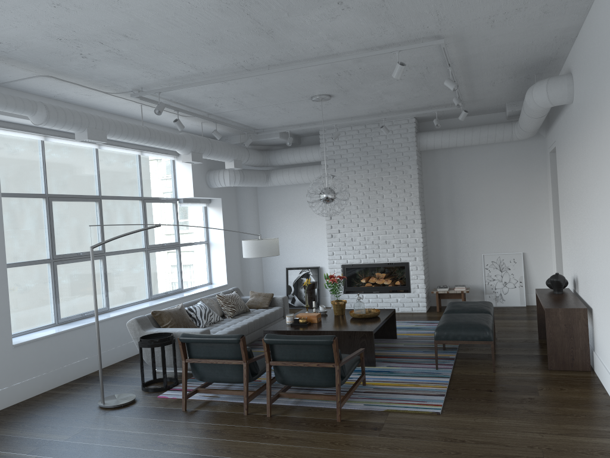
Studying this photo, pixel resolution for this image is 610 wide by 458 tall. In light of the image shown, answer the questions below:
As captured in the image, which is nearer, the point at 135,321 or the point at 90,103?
the point at 135,321

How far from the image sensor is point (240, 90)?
20.4ft

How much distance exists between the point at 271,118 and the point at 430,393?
482cm

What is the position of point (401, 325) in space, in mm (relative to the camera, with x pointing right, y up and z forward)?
(1423, -1423, 7766)

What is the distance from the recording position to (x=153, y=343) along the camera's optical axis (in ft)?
17.8

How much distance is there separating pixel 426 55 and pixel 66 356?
511cm

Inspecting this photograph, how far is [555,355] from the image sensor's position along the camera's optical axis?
5.23 meters

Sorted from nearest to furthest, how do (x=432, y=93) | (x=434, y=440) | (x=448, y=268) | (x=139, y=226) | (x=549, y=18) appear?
(x=434, y=440) < (x=549, y=18) < (x=432, y=93) < (x=448, y=268) < (x=139, y=226)

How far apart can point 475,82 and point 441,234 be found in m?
3.22

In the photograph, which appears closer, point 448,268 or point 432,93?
point 432,93

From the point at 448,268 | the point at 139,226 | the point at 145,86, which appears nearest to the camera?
the point at 145,86

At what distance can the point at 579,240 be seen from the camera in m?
5.69

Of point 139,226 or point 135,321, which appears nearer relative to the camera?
point 135,321

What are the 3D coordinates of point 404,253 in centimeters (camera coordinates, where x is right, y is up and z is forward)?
(166, -41, 882)

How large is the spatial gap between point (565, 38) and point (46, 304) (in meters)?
19.9

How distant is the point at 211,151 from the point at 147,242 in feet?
5.54

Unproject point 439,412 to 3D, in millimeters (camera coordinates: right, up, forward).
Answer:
(1099, -1498, 4321)

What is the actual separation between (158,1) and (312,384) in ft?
10.5

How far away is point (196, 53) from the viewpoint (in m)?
4.79

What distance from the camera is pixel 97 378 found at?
6.05 metres

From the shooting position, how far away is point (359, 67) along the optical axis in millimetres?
5571

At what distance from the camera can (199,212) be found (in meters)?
44.0

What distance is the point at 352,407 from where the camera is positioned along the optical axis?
4.58 metres
